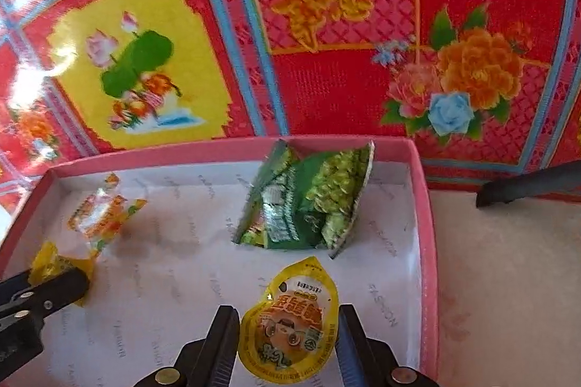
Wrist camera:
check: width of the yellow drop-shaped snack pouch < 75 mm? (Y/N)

Y

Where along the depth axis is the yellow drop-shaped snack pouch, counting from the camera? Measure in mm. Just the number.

112

